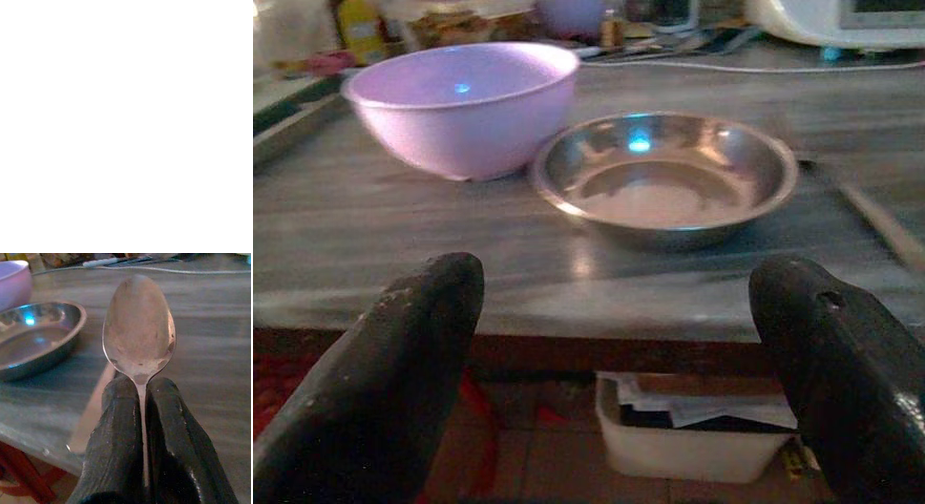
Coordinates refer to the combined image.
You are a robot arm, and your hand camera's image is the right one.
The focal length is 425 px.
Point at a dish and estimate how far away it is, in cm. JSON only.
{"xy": [665, 178], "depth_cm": 27.2}
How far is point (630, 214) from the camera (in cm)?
24.8
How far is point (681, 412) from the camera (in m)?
0.632
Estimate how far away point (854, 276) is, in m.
0.204
